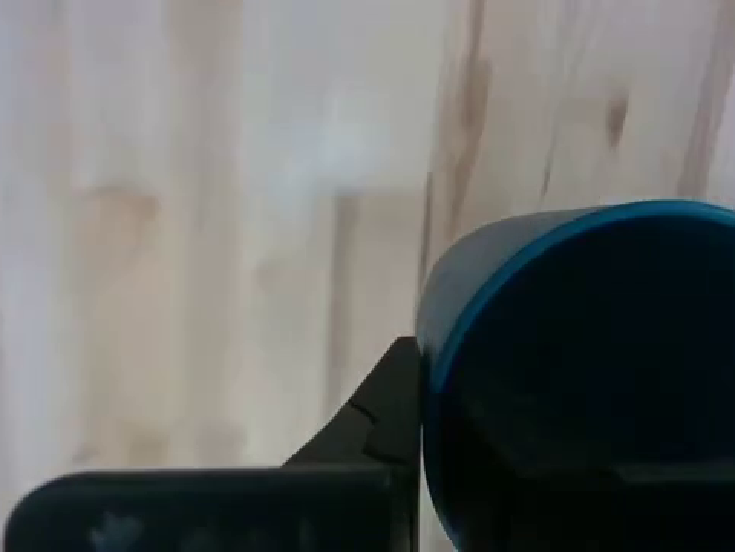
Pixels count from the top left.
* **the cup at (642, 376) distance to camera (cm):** 13.3
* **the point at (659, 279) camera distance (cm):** 12.6
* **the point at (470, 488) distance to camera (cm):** 7.6
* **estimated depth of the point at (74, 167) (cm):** 25.2
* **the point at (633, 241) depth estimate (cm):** 12.7
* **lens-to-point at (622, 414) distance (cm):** 13.6
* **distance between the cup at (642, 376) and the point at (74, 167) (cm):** 26.3
